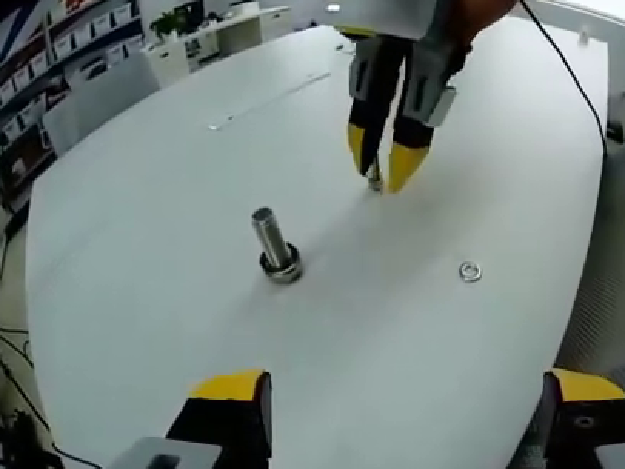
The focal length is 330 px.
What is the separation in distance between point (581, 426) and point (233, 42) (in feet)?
11.439

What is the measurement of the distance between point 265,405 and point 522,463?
16.9 cm

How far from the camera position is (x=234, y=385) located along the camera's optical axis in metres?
0.101

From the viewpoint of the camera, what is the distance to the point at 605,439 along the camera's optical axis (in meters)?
0.044

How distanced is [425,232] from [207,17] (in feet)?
12.560

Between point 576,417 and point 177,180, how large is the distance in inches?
19.75

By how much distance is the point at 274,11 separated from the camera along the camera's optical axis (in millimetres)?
2732

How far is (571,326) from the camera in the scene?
7.50 inches

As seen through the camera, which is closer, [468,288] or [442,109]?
[442,109]

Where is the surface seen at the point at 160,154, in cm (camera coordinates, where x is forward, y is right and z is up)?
(54.5, -28.7, 14.2)

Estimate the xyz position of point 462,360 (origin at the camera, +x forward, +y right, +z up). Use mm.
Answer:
(199, 101, -90)

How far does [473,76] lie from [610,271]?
1.801 feet

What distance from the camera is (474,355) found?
0.199 m

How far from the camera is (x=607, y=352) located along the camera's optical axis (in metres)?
0.158

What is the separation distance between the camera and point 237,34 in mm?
2756

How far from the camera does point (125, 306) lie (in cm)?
30.3

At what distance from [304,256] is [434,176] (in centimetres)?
17.7

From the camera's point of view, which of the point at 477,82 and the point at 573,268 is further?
the point at 477,82

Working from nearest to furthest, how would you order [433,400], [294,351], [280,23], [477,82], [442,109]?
[433,400] → [442,109] → [294,351] → [477,82] → [280,23]

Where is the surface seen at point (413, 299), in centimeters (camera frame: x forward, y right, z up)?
(24.5, 7.8, -5.2)

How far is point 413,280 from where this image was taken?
0.844 feet

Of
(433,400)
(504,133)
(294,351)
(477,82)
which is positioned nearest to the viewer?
(433,400)

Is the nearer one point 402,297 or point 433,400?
point 433,400
